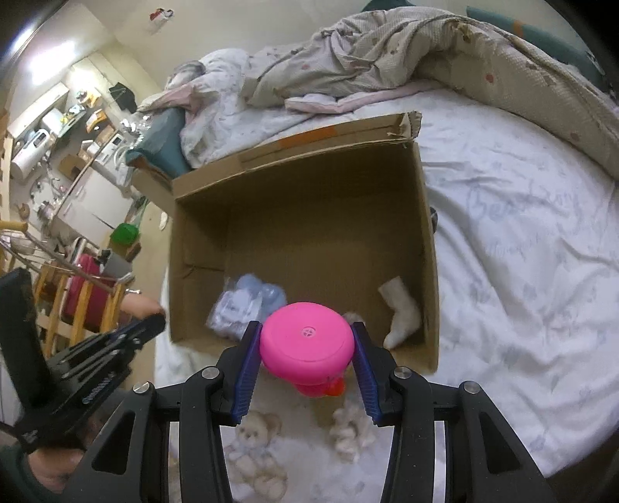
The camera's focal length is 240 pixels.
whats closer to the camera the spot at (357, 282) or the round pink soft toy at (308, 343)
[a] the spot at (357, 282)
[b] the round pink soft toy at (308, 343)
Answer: b
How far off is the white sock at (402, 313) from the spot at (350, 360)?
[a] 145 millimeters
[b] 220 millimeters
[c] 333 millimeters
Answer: a
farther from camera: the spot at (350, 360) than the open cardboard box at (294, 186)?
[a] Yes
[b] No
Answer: b
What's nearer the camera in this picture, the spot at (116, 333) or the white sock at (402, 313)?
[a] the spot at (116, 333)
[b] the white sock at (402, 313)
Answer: a
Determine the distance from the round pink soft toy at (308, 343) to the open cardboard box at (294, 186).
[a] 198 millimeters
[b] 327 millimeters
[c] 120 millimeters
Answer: a
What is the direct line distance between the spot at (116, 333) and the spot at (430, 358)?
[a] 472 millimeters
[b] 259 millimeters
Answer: b
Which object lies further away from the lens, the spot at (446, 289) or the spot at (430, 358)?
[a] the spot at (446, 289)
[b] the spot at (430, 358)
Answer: a
